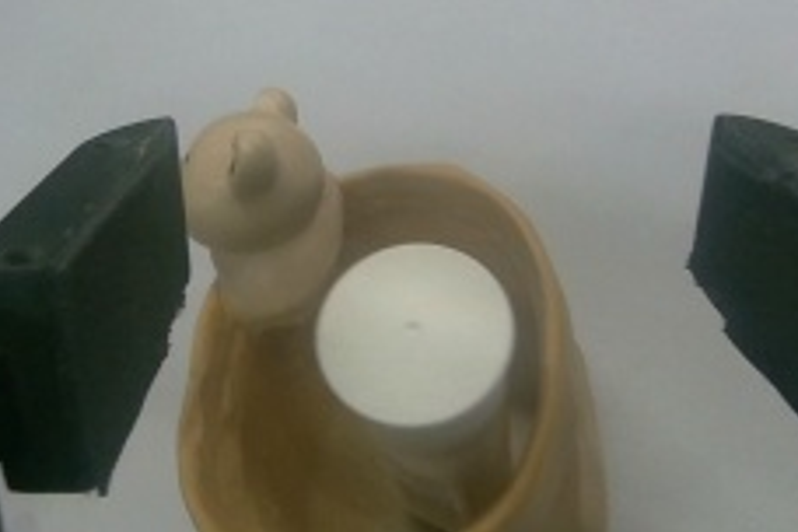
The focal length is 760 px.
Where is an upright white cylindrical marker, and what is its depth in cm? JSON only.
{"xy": [411, 334], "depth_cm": 10.2}
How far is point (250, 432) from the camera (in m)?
0.140
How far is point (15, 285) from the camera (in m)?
0.068
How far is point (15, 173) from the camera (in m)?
0.308
